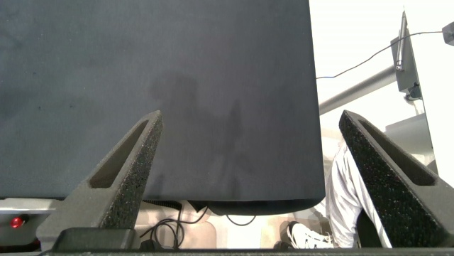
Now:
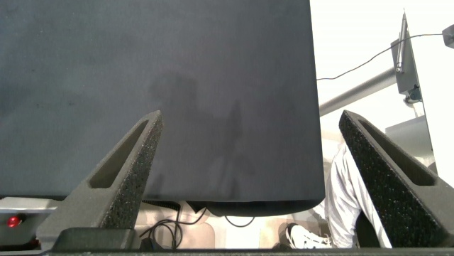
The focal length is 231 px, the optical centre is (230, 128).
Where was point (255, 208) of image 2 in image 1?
[255, 206]
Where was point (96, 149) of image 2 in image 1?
[97, 151]
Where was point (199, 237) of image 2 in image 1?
[201, 236]
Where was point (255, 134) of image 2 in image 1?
[255, 133]
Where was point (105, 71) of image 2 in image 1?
[105, 73]
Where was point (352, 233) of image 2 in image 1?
[353, 231]
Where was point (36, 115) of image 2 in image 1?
[38, 118]
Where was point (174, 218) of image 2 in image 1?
[175, 217]
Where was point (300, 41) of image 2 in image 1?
[299, 41]
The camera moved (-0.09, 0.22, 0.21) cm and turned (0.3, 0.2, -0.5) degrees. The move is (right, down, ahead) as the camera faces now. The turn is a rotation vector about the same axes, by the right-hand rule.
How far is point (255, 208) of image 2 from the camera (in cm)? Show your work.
Match in image 1: (255, 206)
Lens distortion: small
Corrected for the turn = (255, 206) rotated by (-0.3, -0.2, 0.5) degrees = (254, 208)
Parallax in x = 254 - 255 = -1 px, too small to triangulate
Depth by eye ≈ 37.9 cm
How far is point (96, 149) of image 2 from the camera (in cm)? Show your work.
Match in image 1: (97, 151)
Lens distortion: small
Corrected for the turn = (97, 151) rotated by (-0.3, -0.2, 0.5) degrees = (96, 151)
Parallax in y = 151 - 149 = 2 px, too small to triangulate
Depth by eye ≈ 27.7 cm
